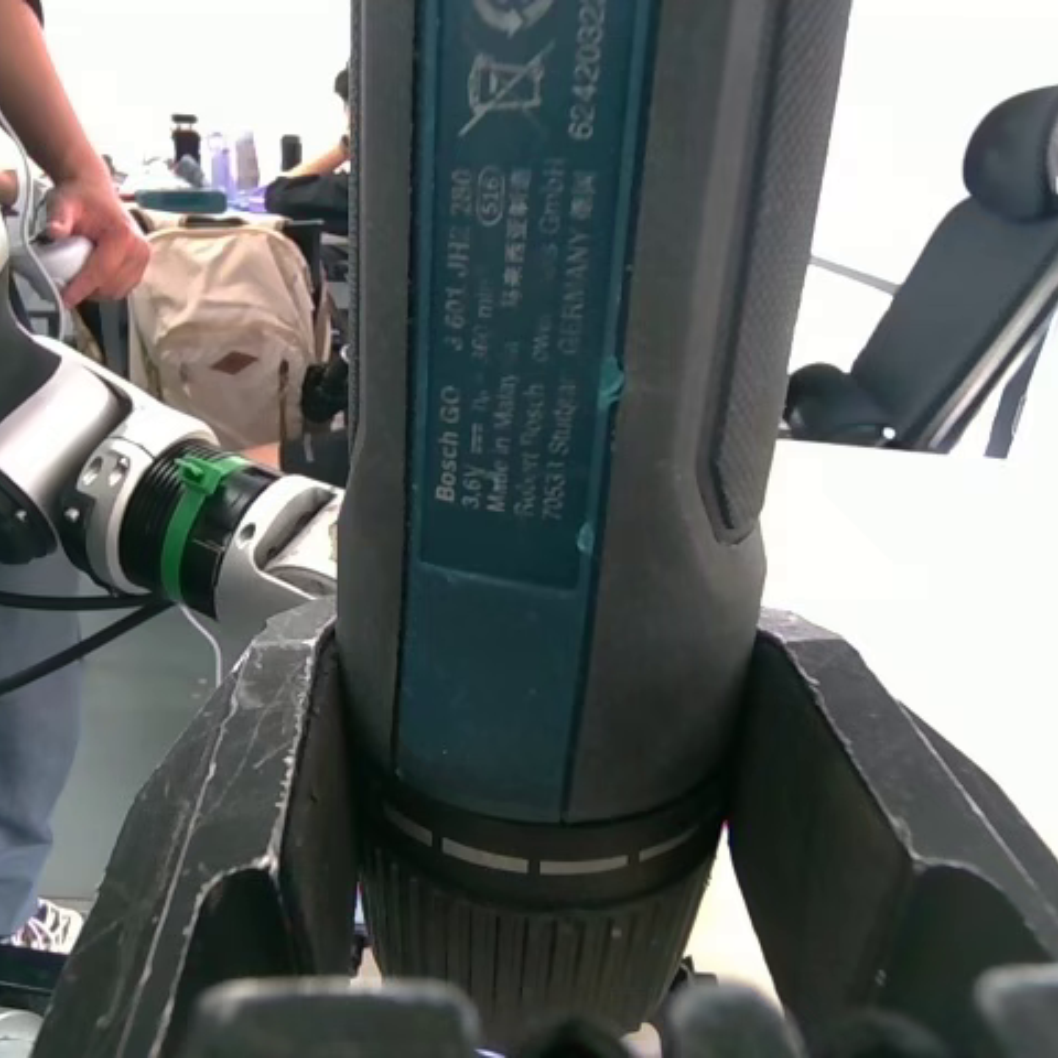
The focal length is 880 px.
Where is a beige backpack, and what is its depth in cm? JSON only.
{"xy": [245, 298], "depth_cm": 116.2}
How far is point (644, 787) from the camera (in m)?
0.073
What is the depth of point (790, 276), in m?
0.062
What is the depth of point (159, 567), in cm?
27.4
